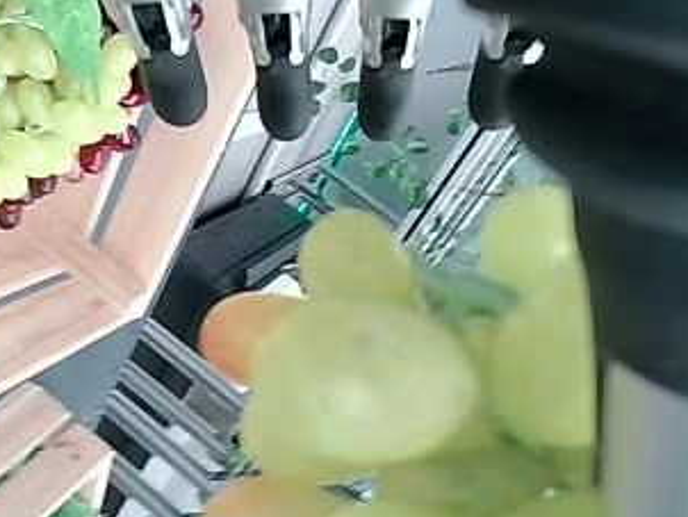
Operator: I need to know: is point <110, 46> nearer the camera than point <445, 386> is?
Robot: no
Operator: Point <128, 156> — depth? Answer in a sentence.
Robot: It's about 19.9 inches away.
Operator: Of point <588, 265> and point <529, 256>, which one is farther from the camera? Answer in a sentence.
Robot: Point <529, 256> is the farther one.
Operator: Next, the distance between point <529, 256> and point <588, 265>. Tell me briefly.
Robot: Roughly 1.8 inches in a straight line.
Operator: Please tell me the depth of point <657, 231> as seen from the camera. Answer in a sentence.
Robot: It's about 2.3 inches away.
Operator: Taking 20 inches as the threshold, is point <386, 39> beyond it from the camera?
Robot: no
